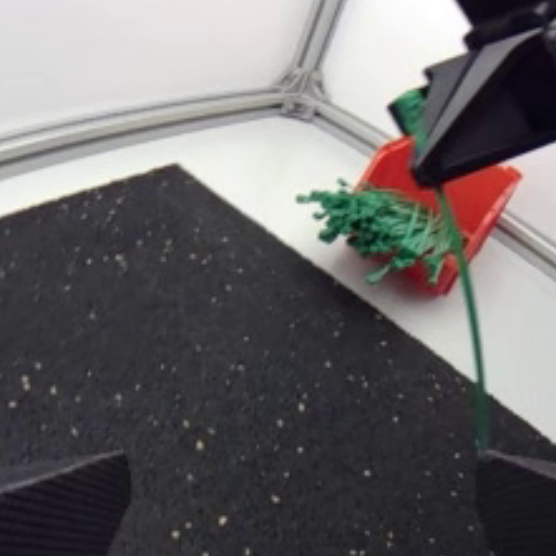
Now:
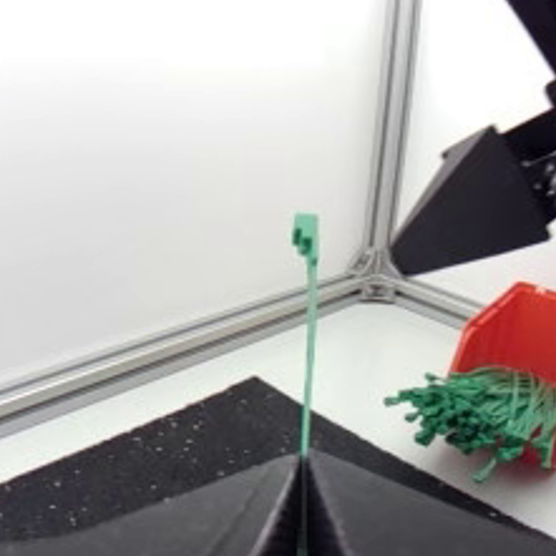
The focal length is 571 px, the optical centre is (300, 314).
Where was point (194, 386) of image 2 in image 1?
[122, 165]
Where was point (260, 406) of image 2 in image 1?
[179, 189]
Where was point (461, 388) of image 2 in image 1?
[367, 198]
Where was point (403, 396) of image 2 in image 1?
[314, 196]
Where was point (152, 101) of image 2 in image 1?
out of view
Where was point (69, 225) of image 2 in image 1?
[27, 1]
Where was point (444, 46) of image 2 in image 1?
out of view
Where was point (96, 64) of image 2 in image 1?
out of view
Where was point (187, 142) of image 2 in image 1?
out of view
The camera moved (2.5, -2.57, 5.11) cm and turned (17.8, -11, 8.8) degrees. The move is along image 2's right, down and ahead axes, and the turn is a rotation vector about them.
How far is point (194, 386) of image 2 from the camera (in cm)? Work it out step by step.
Same point in image 1: (122, 165)
Lens distortion: too large to triangulate
Depth ≈ 64.7 cm
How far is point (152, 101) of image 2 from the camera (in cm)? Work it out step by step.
Same point in image 1: out of view, so can't triangulate
Depth ≈ 57.9 cm
